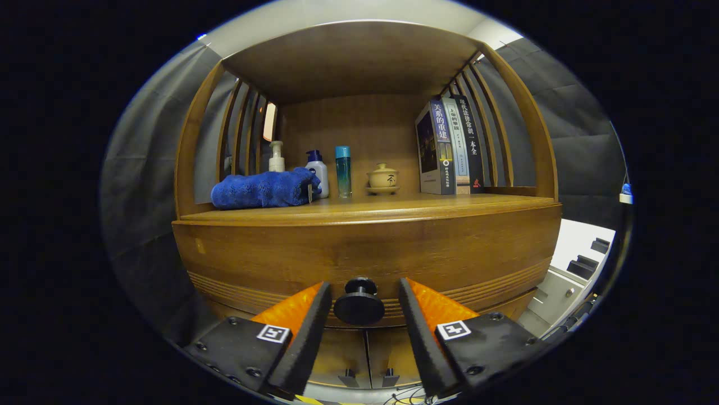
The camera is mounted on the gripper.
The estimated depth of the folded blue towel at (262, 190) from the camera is 24.2 centimetres.
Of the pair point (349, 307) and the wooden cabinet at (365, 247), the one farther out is the wooden cabinet at (365, 247).
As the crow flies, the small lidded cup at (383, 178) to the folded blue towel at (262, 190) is 28.9 centimetres.
